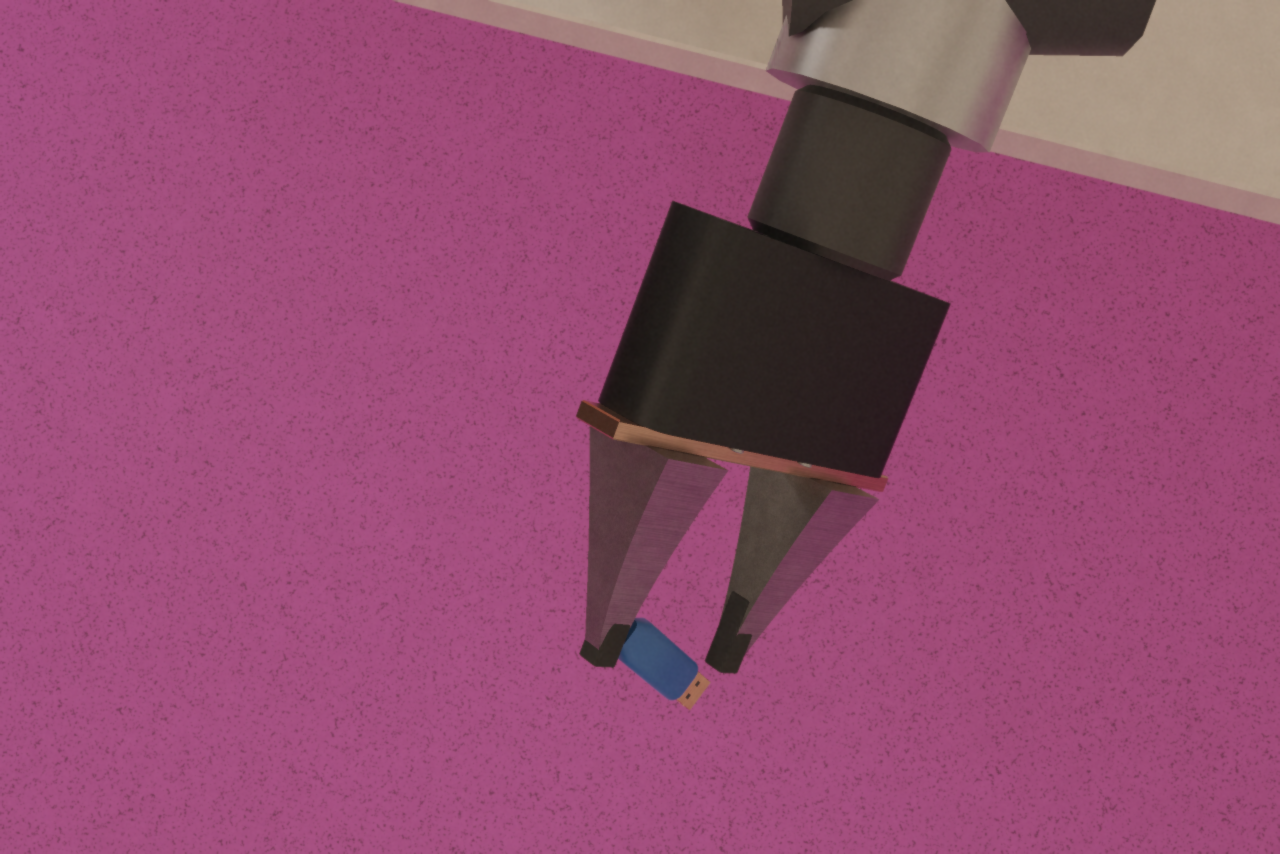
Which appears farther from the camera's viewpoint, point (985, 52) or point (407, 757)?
point (407, 757)

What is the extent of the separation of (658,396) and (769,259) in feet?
0.17

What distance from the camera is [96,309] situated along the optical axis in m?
1.61

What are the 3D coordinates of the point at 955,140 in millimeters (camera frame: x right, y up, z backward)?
(98, 89, -474)

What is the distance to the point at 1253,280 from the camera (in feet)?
5.15

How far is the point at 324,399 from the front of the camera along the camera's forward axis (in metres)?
1.57

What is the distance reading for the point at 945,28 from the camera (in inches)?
17.19

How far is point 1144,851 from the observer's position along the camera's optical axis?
4.708 feet

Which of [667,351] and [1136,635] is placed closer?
[667,351]

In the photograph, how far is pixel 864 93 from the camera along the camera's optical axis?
17.34 inches

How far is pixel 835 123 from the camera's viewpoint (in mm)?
454

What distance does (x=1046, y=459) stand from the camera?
1.53 meters

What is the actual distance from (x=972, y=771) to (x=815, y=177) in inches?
43.77

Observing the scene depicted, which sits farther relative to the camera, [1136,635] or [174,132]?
[174,132]

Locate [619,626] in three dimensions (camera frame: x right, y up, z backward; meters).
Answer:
(-0.006, -0.062, -0.478)

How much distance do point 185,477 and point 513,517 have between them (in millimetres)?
339

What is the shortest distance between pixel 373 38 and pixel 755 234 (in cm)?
132.9
